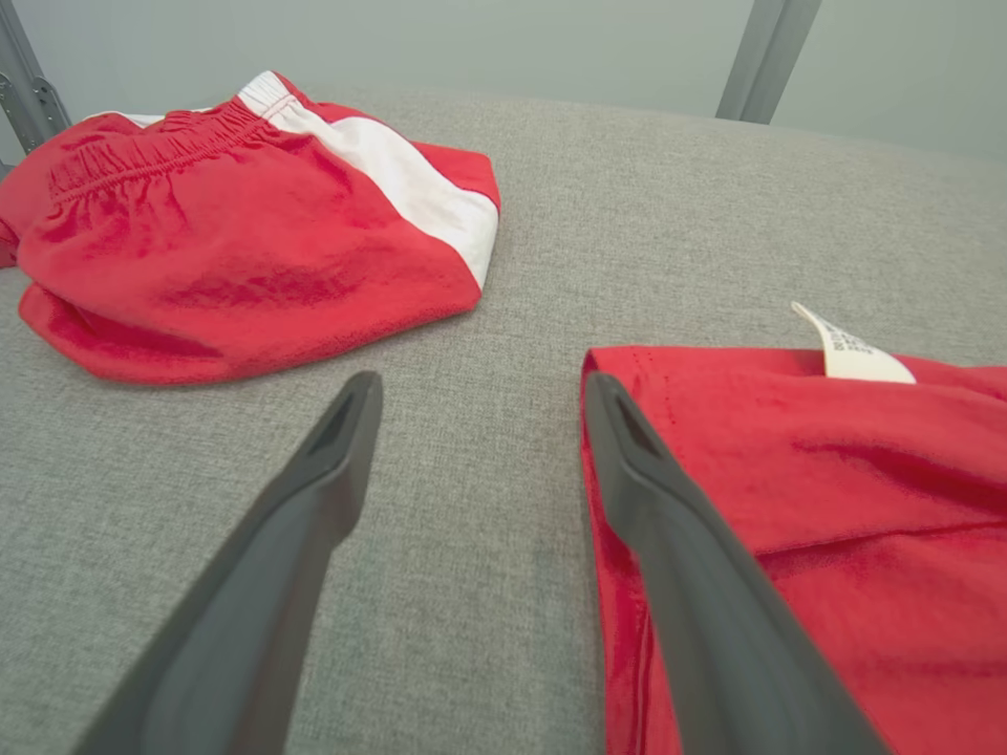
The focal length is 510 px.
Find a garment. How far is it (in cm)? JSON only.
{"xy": [245, 234], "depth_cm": 16.9}
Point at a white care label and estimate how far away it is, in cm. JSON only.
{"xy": [857, 363], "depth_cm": 14.3}
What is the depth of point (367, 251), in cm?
18.3
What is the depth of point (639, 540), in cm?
7.9
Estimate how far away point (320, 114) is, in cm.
23.0
